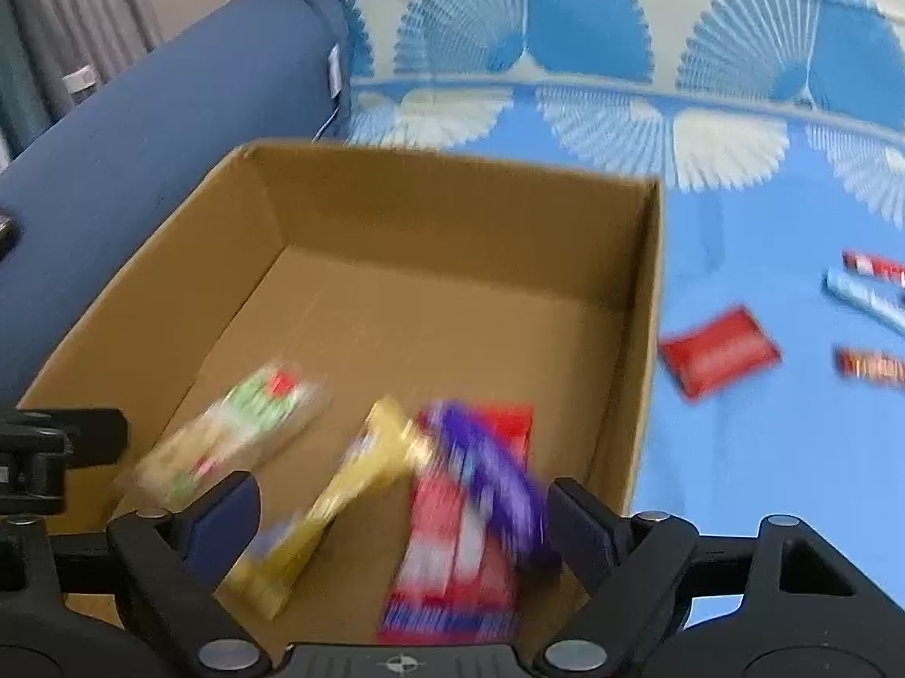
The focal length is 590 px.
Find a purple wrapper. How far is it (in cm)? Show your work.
Location: (489, 465)
Edge pixels: (467, 494), (521, 457)
Span in the image = sqrt((521 - 467)**2 + (494 - 457)**2) = 65 px
Real span ~ 3.2 cm
Distance = focal length * real span / span in the image = 590 * 3.2 / 65 = 29.0 cm
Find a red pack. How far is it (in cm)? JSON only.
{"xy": [457, 551], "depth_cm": 26.3}
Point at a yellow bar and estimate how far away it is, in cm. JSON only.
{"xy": [331, 512], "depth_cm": 28.1}
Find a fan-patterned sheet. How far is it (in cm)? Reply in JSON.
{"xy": [646, 16], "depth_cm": 47.0}
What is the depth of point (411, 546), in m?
0.268
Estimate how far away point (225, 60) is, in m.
0.468
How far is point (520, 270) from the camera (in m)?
0.370
